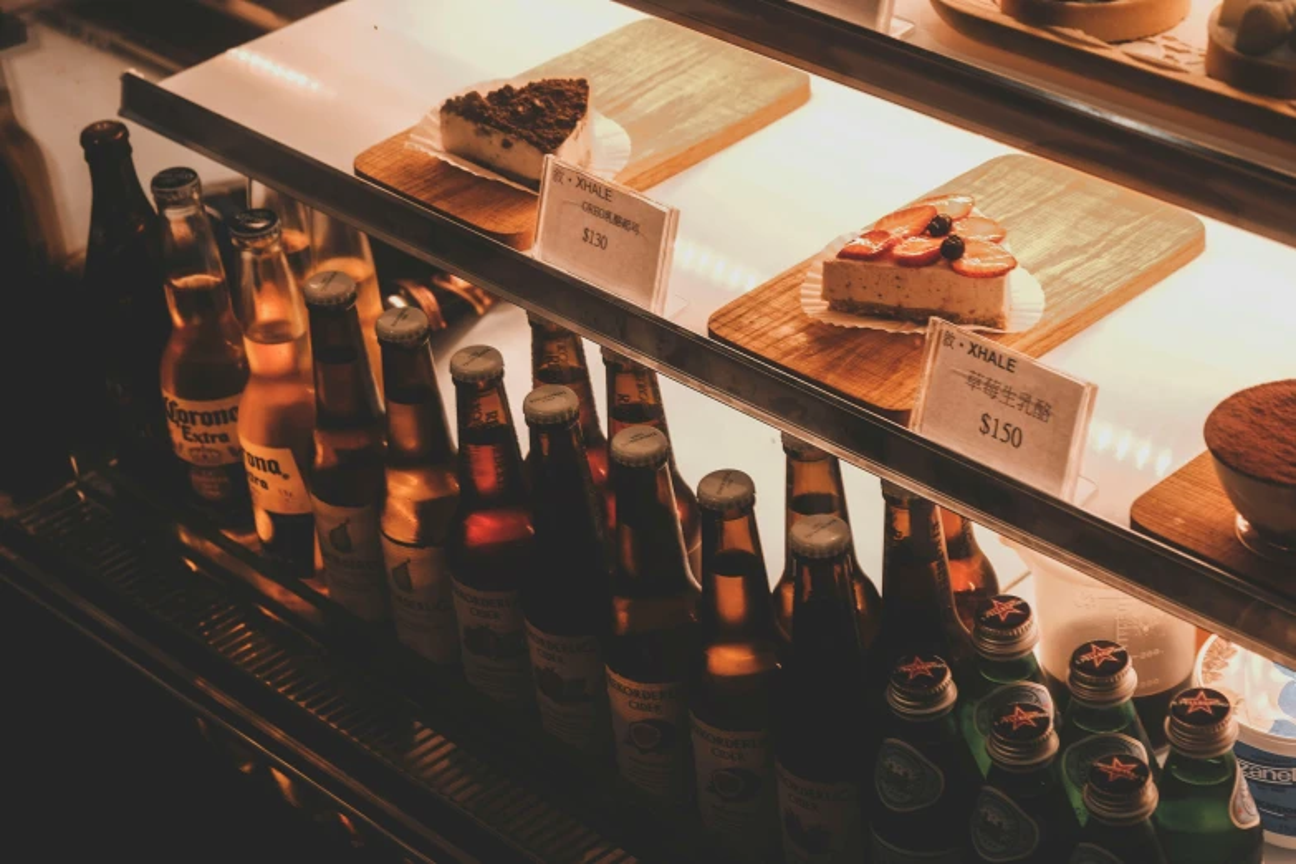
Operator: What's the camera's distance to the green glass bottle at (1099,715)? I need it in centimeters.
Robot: 110.3
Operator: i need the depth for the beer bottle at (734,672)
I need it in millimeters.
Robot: 1185
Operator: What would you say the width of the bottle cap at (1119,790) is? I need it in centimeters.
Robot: 3.1
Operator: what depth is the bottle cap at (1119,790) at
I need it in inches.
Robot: 40.7
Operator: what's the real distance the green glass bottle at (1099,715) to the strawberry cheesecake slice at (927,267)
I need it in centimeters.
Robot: 23.2
